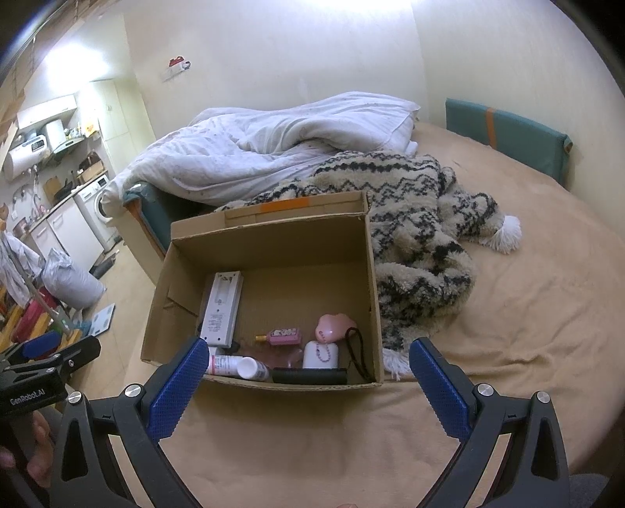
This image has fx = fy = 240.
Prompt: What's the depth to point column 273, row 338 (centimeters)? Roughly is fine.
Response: About 30 centimeters

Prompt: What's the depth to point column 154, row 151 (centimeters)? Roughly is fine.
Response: About 54 centimeters

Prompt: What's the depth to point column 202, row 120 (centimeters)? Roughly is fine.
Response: About 117 centimeters

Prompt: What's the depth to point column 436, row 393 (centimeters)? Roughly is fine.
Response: About 8 centimeters

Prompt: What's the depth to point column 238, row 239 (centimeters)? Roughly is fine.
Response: About 31 centimeters

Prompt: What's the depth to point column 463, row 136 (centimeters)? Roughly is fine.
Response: About 101 centimeters

